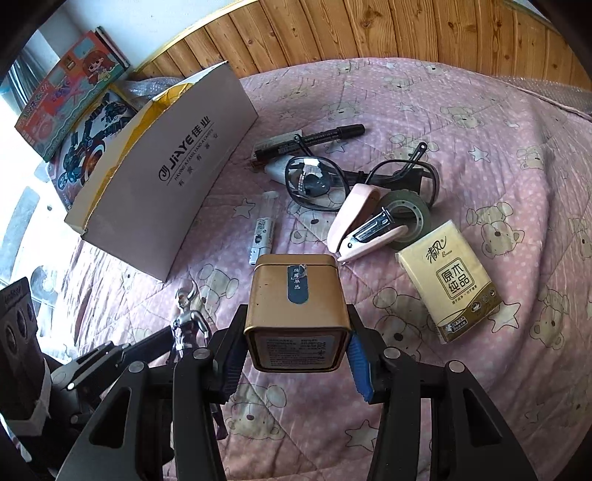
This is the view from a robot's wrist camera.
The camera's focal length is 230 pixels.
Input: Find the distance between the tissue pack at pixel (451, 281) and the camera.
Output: Around 126 mm.
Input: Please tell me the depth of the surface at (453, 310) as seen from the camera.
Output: Around 119 mm.
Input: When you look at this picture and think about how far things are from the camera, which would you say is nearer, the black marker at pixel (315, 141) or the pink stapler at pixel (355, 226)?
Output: The pink stapler.
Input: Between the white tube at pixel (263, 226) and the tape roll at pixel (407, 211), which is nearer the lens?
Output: The tape roll.
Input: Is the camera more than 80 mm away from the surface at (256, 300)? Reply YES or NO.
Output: YES.
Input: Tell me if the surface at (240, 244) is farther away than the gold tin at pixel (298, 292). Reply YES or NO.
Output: YES.
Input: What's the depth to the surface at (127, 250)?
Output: Around 186 mm.
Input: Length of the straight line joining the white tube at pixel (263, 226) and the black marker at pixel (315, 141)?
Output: Around 113 mm.
